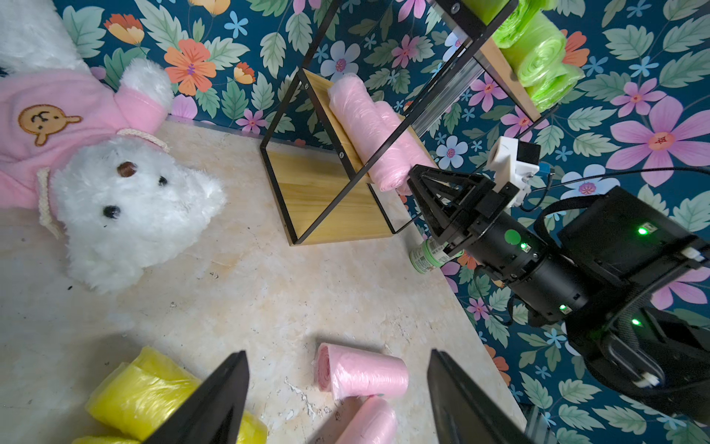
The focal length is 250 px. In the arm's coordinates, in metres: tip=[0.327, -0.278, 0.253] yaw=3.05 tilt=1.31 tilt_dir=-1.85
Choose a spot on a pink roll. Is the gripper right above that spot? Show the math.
Pink roll: at (353, 372)
Going straight down, the gripper lands at: (198, 437)
Error right in the image ~ 0.152 m
Error up in the image ~ 0.065 m
Image right, in the arm's axes = (cos(yaw), sin(yaw)) = (cos(3.05), sin(3.05)) = (-0.996, 0.091)
Image up, in the arm's axes = (-sin(yaw), cos(yaw)) = (-0.091, -0.996)
Move = error right * image right + error up * image up = 0.152 * (-0.996, 0.091) + 0.065 * (-0.091, -0.996) = (-0.157, -0.051) m
Target = tip + move = (0.327, -0.278) + (-0.157, -0.051) = (0.170, -0.329) m
Distance to move = sqrt((-0.157)**2 + (-0.051)**2) = 0.165 m
Lined up (within 0.02 m)? 0.165 >= 0.02, so no
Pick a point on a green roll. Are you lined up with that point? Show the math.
Green roll: at (536, 54)
Going straight down, the gripper lands at: (198, 437)
Error right in the image ~ 0.141 m
Error up in the image ~ 0.259 m
Image right, in the arm's axes = (cos(yaw), sin(yaw)) = (cos(3.05), sin(3.05)) = (-0.996, 0.091)
Image up, in the arm's axes = (-sin(yaw), cos(yaw)) = (-0.091, -0.996)
Move = error right * image right + error up * image up = 0.141 * (-0.996, 0.091) + 0.259 * (-0.091, -0.996) = (-0.164, -0.245) m
Target = tip + move = (0.327, -0.278) + (-0.164, -0.245) = (0.163, -0.523) m
Distance to move = sqrt((-0.164)**2 + (-0.245)**2) = 0.295 m
Lined up (within 0.02 m)? 0.295 >= 0.02, so no
